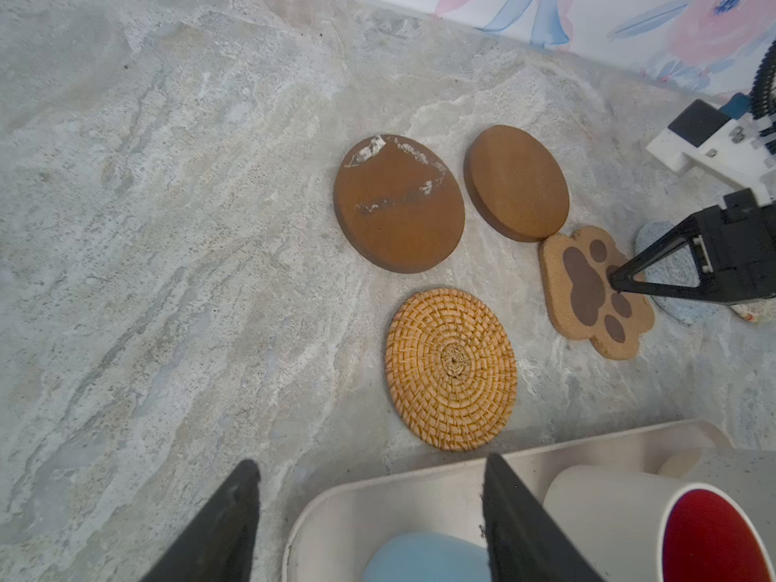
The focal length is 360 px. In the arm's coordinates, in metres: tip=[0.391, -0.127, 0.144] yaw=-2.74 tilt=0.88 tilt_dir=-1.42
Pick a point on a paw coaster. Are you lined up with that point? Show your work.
Paw coaster: pixel (593, 312)
Spot straight below the gripper: (296, 450)
Offset right in the image: about 0.251 m
Offset up in the image: about 0.097 m
Image right, in the arm's axes = (cos(yaw), sin(yaw)) = (cos(-2.74), sin(-2.74)) = (-0.920, -0.391)
Image up, in the arm's axes = (-sin(yaw), cos(yaw)) = (0.391, -0.920)
Move = offset right * image right + offset up * image up = 0.251 * (-0.920, -0.391) + 0.097 * (0.391, -0.920) = (-0.193, -0.187) m
Goal = tip + move = (0.391, -0.127) + (-0.193, -0.187) = (0.198, -0.314) m
Distance to move = sqrt((-0.193)^2 + (-0.187)^2) = 0.269 m
Lined up (within 0.02 m)? 0.269 >= 0.02, so no
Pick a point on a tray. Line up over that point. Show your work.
Tray: pixel (357, 514)
Spot straight below the gripper: (296, 450)
Offset right in the image: about 0.037 m
Offset up in the image: about -0.033 m
Image right, in the arm's axes = (cos(yaw), sin(yaw)) = (cos(-2.74), sin(-2.74)) = (-0.920, -0.391)
Image up, in the arm's axes = (-sin(yaw), cos(yaw)) = (0.391, -0.920)
Move = offset right * image right + offset up * image up = 0.037 * (-0.920, -0.391) + (-0.033) * (0.391, -0.920) = (-0.047, 0.016) m
Goal = tip + move = (0.391, -0.127) + (-0.047, 0.016) = (0.344, -0.111) m
Distance to move = sqrt((-0.047)^2 + 0.016^2) = 0.050 m
Lined up to begin with (within 0.02 m)? 0.050 >= 0.02, so no
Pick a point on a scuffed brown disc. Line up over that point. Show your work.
Scuffed brown disc: pixel (399, 207)
Spot straight below the gripper: (296, 450)
Offset right in the image: about 0.066 m
Offset up in the image: about 0.159 m
Image right, in the arm's axes = (cos(yaw), sin(yaw)) = (cos(-2.74), sin(-2.74)) = (-0.920, -0.391)
Image up, in the arm's axes = (-sin(yaw), cos(yaw)) = (0.391, -0.920)
Move = offset right * image right + offset up * image up = 0.066 * (-0.920, -0.391) + 0.159 * (0.391, -0.920) = (0.001, -0.172) m
Goal = tip + move = (0.391, -0.127) + (0.001, -0.172) = (0.392, -0.299) m
Distance to move = sqrt(0.001^2 + (-0.172)^2) = 0.172 m
Lined up to begin with (within 0.02 m)? 0.172 >= 0.02, so no
